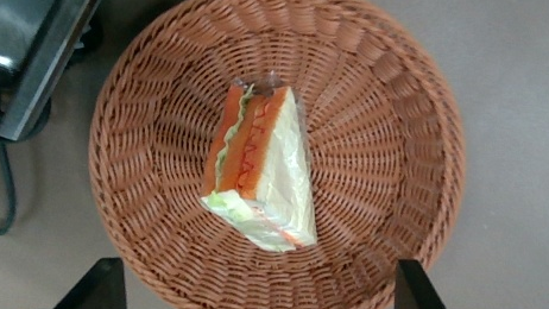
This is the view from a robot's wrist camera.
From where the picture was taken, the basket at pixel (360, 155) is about three hundred ninety-one millimetres away.
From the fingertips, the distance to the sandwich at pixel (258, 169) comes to one hundred twenty-eight millimetres.
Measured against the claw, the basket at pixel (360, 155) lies right.
